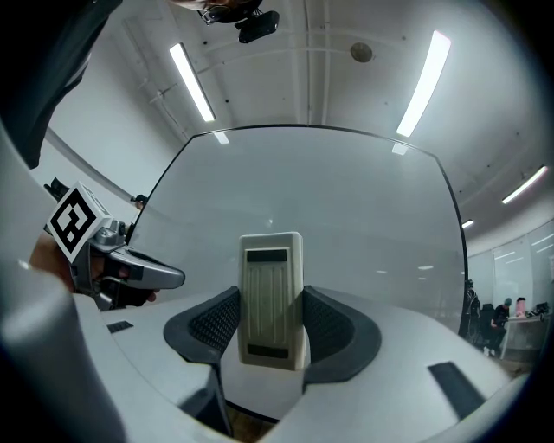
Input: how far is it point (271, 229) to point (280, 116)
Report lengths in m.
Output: 2.602
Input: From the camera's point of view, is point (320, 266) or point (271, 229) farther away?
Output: point (271, 229)
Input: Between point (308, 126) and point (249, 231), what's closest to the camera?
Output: point (249, 231)
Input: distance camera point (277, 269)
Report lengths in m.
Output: 0.097
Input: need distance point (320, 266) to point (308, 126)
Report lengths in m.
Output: 0.505
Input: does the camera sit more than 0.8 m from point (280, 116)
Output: yes
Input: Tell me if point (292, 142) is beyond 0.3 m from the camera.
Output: yes
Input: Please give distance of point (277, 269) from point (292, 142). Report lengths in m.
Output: 0.450
